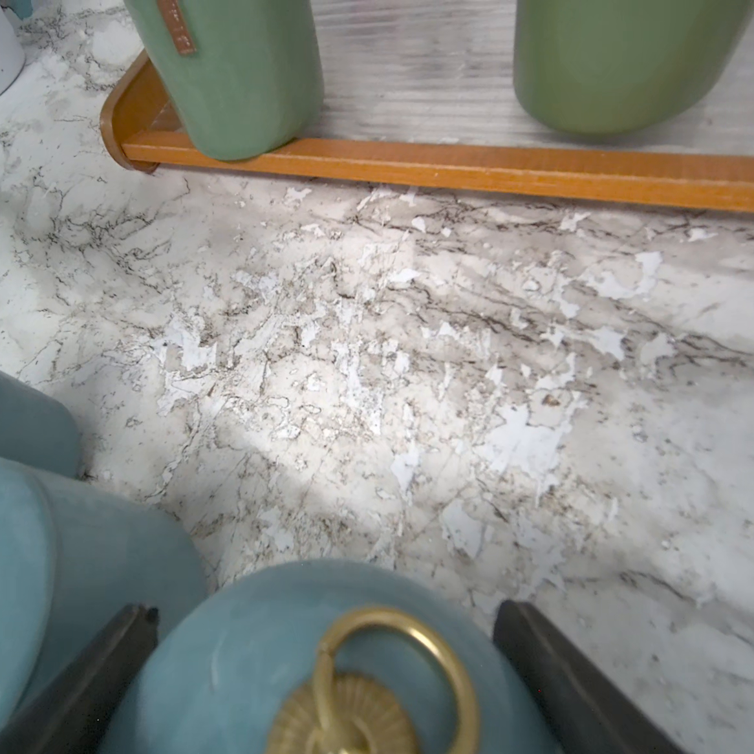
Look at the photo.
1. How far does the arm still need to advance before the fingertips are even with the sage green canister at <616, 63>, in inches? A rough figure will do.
4 in
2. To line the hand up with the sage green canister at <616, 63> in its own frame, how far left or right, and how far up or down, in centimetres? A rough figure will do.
right 10 cm, up 11 cm
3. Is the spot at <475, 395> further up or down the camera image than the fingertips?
up
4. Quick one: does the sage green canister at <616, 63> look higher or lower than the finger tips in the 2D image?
higher
